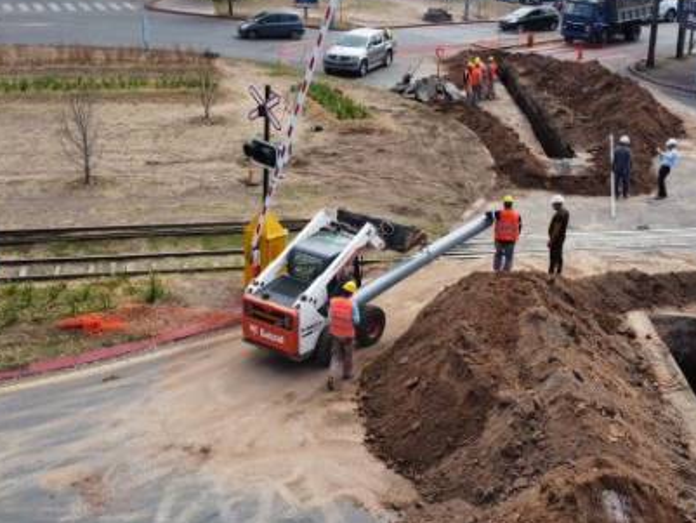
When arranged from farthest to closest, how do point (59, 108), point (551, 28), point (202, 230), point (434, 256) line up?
point (551, 28) → point (59, 108) → point (202, 230) → point (434, 256)

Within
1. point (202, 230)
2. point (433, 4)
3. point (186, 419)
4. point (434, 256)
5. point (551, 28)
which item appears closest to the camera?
point (186, 419)

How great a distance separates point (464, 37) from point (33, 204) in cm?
2990

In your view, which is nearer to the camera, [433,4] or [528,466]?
[528,466]

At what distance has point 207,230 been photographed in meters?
20.1

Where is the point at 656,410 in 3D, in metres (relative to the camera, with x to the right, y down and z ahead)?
(4.05, 1.96, 13.15)

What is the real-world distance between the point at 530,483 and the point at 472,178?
14417mm

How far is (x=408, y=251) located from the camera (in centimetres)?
1934

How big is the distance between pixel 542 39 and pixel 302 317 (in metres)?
36.0

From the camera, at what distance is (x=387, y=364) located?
14.1 metres

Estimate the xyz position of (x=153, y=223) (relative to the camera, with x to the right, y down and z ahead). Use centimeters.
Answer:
(-397, -78, 2029)

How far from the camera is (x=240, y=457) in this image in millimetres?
12280

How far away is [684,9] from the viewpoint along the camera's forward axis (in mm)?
36893

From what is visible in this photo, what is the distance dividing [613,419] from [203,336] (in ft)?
21.9

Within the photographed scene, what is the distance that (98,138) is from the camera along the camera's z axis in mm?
26497

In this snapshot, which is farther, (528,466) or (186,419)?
(186,419)

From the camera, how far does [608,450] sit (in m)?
11.0

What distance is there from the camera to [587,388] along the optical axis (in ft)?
40.2

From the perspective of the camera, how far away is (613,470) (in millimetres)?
10376

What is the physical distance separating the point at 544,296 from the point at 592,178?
31.8 feet

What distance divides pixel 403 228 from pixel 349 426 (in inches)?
194

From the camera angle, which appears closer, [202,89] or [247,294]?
[247,294]

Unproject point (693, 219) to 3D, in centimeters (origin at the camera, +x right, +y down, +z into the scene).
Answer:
(755, -91, 2184)
